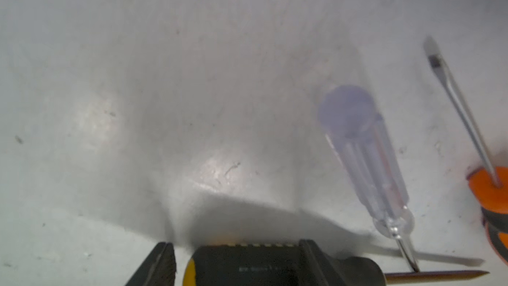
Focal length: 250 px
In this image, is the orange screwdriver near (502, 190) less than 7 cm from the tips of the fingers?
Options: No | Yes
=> No
